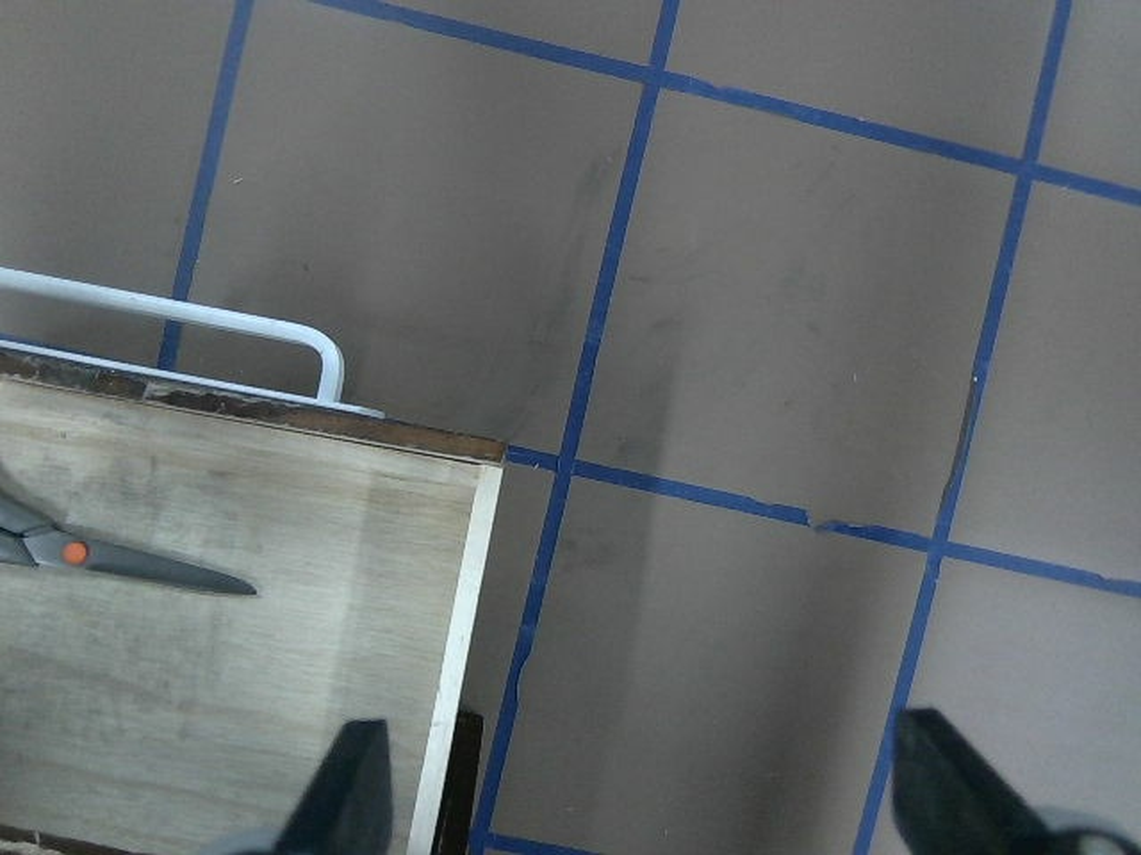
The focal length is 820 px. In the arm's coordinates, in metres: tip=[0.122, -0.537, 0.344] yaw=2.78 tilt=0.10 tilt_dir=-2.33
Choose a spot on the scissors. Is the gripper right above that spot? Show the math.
Scissors: at (32, 542)
Where the gripper would land: (574, 524)
Gap right in the image ~ -0.250 m
Gap up in the image ~ 0.011 m, after correcting for the viewing angle (in raw pixels, the point is below the landing spot)
Image right, in the arm's axes = (cos(yaw), sin(yaw)) = (cos(2.78), sin(2.78)) = (-0.935, 0.354)
Image up, in the arm's axes = (-sin(yaw), cos(yaw)) = (-0.354, -0.935)
Move = gap right * image right + gap up * image up = -0.250 * (-0.935, 0.354) + 0.011 * (-0.354, -0.935) = (0.230, -0.099) m
New position = tip + move = (0.122, -0.537) + (0.230, -0.099) = (0.352, -0.636) m
Length of the move = sqrt(0.230**2 + (-0.099)**2) = 0.250 m
Lined up (within 0.02 m)? 0.250 >= 0.02, so no
